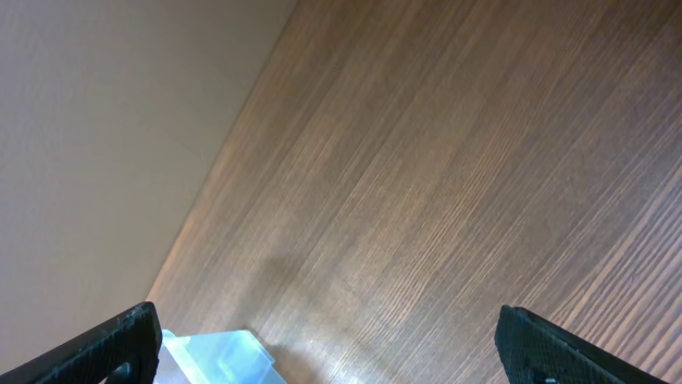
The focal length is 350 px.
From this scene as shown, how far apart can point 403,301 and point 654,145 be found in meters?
0.282

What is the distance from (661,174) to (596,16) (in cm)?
16.7

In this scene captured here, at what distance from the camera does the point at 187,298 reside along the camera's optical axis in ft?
1.858

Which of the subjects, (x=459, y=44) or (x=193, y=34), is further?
(x=193, y=34)

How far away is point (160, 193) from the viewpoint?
54.6 cm

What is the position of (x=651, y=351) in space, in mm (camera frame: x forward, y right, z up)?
(298, 261, -135)

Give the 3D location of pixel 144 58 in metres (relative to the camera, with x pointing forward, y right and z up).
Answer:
(0.442, -0.250, 0.170)

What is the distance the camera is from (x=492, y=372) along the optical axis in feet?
1.147

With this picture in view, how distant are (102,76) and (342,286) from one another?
0.390 metres

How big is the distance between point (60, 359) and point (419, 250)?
0.369m

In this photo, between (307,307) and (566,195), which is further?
(307,307)

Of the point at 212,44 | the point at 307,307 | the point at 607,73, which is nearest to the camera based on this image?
the point at 607,73

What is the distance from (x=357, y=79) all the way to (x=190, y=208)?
35.0cm

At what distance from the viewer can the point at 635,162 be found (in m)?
0.321

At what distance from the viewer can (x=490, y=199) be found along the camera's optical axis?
374 mm

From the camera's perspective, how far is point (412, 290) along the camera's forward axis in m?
0.398

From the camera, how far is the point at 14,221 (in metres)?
0.430

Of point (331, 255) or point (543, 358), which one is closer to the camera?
point (543, 358)

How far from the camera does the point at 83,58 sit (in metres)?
0.401

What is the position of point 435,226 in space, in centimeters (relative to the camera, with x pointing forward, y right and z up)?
(39.7, 10.6, -3.9)

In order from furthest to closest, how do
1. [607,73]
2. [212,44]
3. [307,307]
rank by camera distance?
1. [212,44]
2. [307,307]
3. [607,73]

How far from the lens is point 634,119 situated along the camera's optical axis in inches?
12.80

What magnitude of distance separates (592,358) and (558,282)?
1.046 ft
